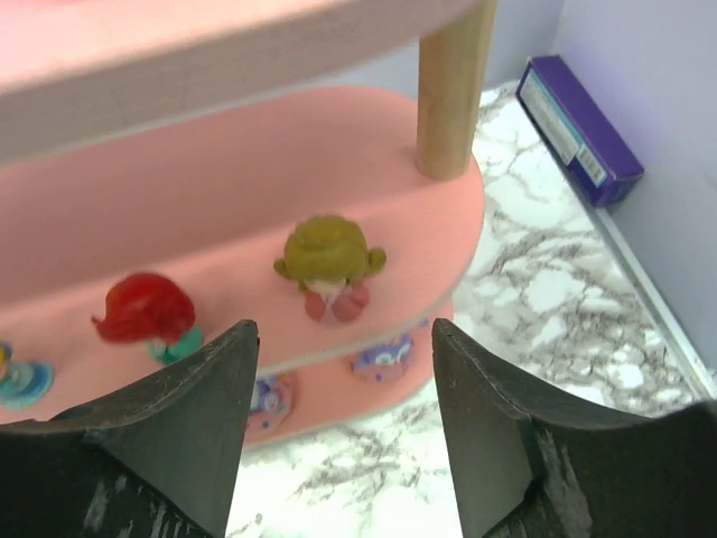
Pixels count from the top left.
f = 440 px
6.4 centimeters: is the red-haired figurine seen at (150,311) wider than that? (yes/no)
No

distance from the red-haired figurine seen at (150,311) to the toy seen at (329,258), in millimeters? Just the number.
75

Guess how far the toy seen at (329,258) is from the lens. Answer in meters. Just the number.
0.179

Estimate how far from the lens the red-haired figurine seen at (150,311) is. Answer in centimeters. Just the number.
17.6

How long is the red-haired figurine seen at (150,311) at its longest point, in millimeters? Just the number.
49

